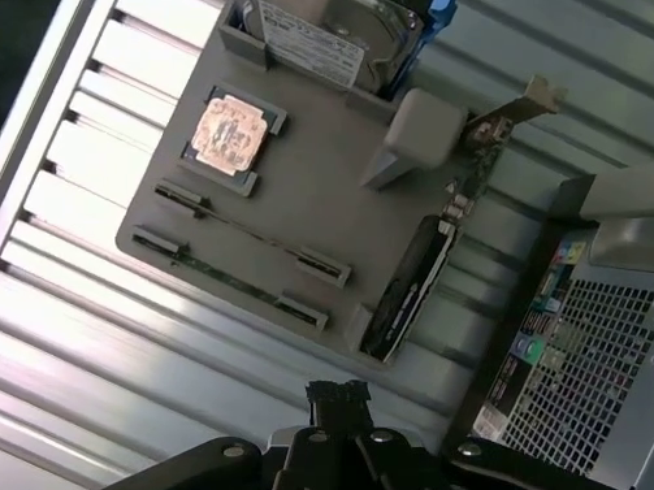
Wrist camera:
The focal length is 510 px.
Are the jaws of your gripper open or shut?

Shut

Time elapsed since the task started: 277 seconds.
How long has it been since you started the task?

It has been 277 seconds since the task started.

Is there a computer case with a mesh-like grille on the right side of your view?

Yes, a computer case with a perforated grille is on the right.

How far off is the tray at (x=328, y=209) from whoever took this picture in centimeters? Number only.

36.1

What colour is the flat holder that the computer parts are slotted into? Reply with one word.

Grey

